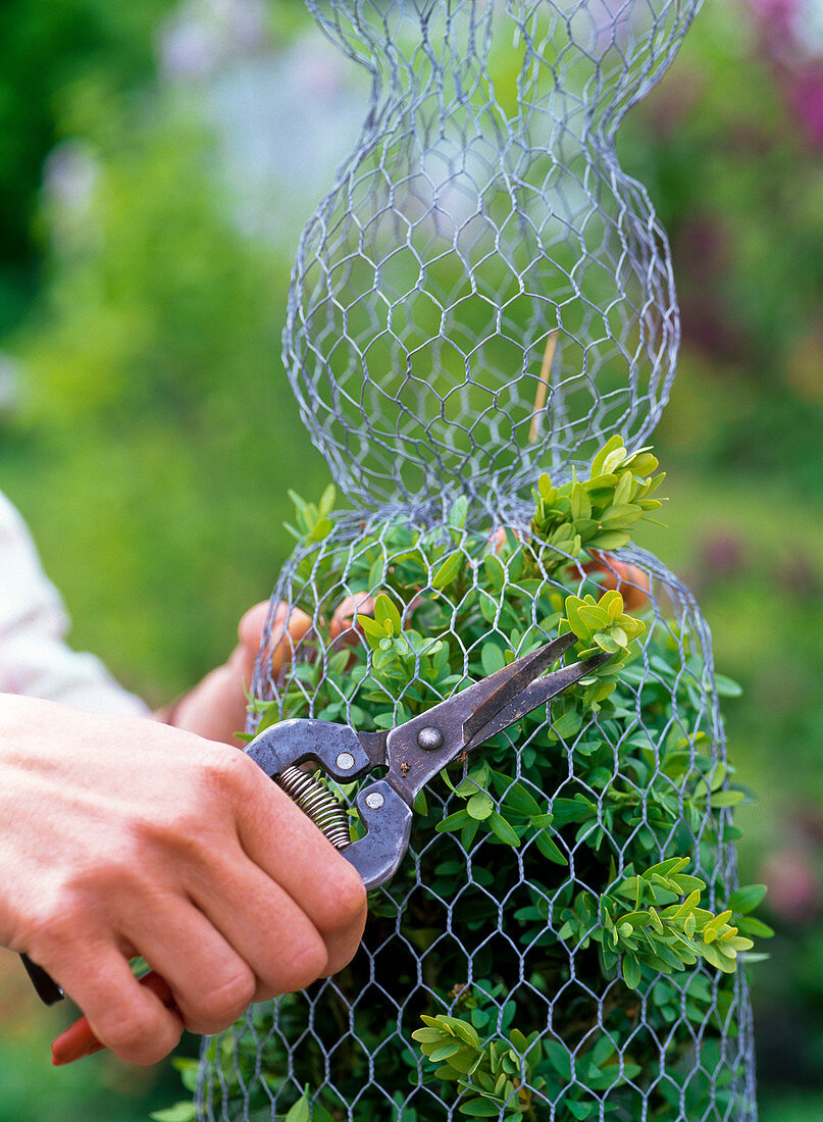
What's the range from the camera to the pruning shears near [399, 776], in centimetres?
It's roughly 42.2 centimetres from the lens.
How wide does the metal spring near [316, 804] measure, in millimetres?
About 9 millimetres, judging by the image.
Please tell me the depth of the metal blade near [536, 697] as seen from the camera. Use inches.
16.7 inches or so.
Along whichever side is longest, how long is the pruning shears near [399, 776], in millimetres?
Roughly 178 millimetres at its longest.
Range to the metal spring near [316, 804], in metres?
Roughly 0.419 metres.
